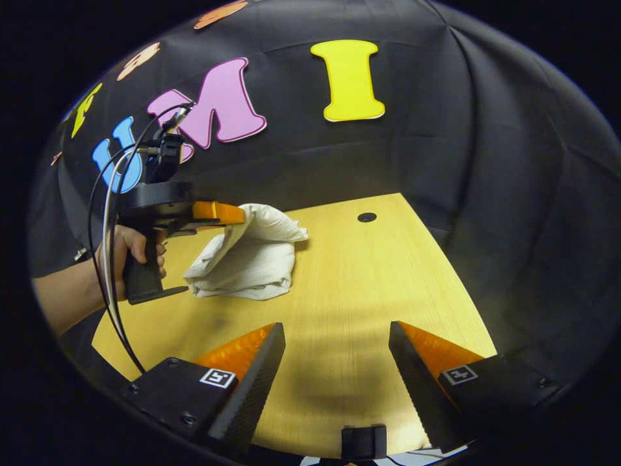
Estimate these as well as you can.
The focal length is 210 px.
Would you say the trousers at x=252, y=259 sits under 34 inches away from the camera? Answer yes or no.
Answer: Yes.
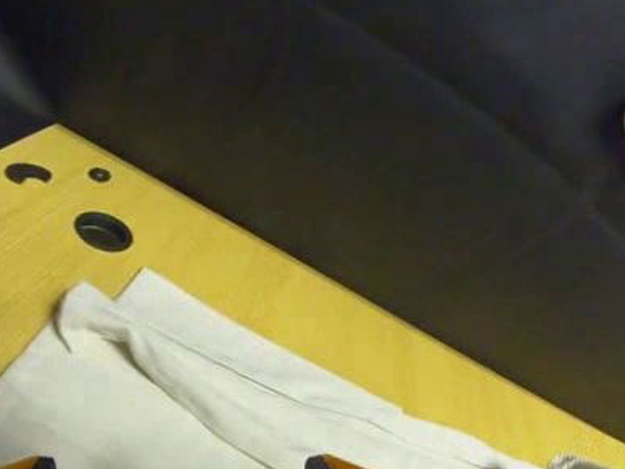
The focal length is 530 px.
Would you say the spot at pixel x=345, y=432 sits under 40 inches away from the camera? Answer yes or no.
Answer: Yes.
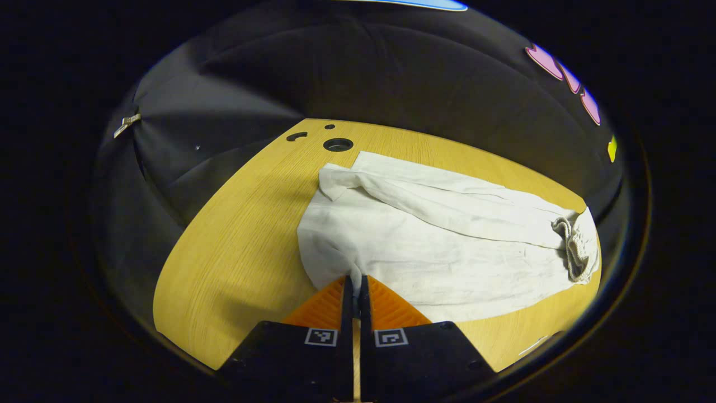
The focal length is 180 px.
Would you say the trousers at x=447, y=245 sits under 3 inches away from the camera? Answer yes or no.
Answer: No.
